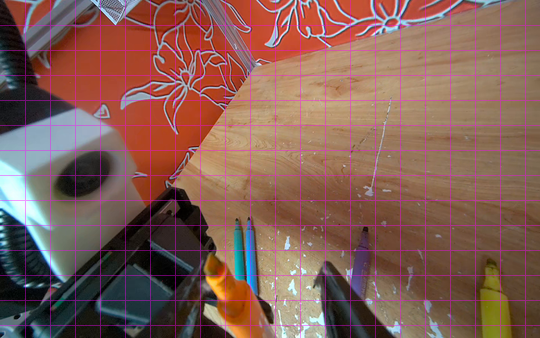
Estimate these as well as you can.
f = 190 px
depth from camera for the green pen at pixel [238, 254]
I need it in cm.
32.2 cm
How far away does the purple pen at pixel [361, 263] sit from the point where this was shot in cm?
21.8 cm
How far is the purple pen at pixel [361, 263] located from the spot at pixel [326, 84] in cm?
37.1 cm
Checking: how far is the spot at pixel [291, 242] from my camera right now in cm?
29.2 cm
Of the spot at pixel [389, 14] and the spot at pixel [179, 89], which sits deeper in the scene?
the spot at pixel [179, 89]
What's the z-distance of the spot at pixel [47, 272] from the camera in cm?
9.7 cm
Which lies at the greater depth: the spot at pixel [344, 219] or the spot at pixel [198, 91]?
the spot at pixel [198, 91]
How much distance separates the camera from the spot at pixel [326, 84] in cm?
45.2 cm
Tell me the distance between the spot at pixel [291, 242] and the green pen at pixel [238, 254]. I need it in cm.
9.6 cm
